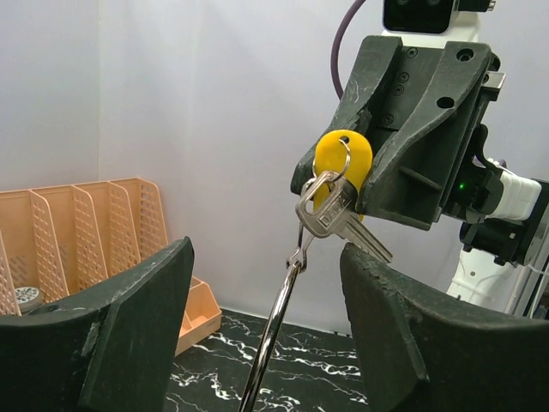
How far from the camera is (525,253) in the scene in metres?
0.456

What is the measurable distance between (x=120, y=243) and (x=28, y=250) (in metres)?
0.184

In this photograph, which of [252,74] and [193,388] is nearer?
[193,388]

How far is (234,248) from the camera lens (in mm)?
828

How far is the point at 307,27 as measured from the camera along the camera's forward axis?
0.654 meters

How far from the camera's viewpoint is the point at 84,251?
2.418 ft

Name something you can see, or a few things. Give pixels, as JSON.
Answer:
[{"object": "keyring", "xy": [352, 165]}]

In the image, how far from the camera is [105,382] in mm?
72

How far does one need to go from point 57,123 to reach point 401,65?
0.749m

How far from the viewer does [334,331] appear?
81.1 centimetres

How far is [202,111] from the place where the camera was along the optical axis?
0.753 meters

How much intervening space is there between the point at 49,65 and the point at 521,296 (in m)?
1.078

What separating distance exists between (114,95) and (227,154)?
1.028ft

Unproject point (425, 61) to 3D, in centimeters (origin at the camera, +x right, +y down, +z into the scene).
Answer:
(9.1, -8.4, 19.1)

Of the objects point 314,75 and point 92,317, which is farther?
point 314,75

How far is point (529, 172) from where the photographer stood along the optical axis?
63.2cm

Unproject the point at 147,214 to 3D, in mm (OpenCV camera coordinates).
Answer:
(-301, 15, 840)
